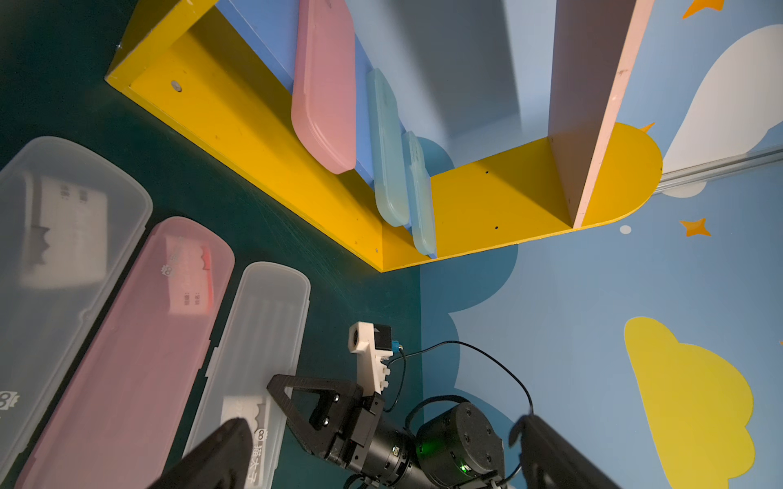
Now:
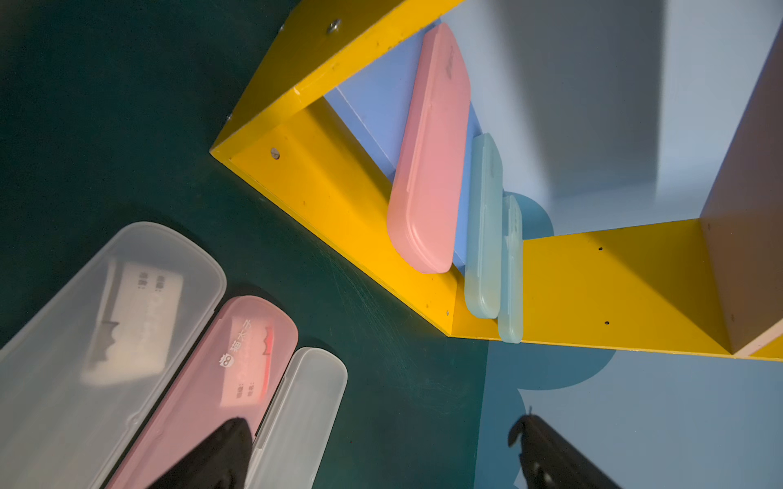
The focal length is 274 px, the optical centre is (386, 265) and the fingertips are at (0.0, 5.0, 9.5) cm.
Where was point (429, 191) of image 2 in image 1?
[325, 97]
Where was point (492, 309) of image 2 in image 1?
[402, 216]
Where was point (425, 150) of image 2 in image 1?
[316, 61]
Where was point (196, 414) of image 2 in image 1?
[147, 316]
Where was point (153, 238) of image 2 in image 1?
[64, 154]
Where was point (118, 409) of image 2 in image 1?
[67, 312]
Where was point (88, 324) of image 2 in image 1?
[17, 229]
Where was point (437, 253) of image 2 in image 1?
[341, 151]
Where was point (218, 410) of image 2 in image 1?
[169, 314]
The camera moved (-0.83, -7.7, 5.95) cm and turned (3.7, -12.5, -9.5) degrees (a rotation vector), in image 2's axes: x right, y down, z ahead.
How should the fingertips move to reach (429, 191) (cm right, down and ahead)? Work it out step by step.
In image 1: (325, 97)
Lens distortion: small, but non-square pixels can throw off triangulation
Depth by eye ≈ 19.7 cm
Right of the camera ≈ 3.1 cm
Down from the camera ≈ -5.0 cm
From the fingertips = (right, down, depth) − fingertips = (3.1, -5.0, 19.7) − (0.0, 5.0, 9.5) = (3.1, -10.0, 10.2) cm
Between the fingers? no
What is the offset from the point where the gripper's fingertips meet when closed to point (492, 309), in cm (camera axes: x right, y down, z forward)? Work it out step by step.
In image 1: (402, 216)
Lens distortion: small, but non-square pixels can throw off triangulation
Depth by eye ≈ 30.8 cm
Right of the camera ≈ 11.9 cm
Down from the camera ≈ 4.6 cm
From the fingertips = (right, down, depth) − fingertips = (11.9, 4.6, 30.8) − (0.0, 5.0, 9.5) = (11.9, -0.4, 21.3) cm
Between the fingers? no
